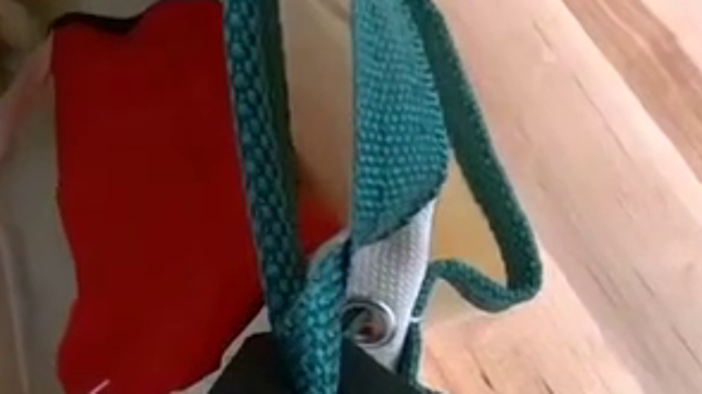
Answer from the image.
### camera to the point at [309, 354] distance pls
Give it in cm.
Approximately 8.8cm.

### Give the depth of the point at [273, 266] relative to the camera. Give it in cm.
The point at [273, 266] sits about 9.5cm away.

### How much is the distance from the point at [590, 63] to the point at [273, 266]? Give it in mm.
It's about 169mm.

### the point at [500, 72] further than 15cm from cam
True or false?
true

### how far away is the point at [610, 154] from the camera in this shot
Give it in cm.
Approximately 23.1cm.

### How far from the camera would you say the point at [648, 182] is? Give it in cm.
I'd say 22.8cm.

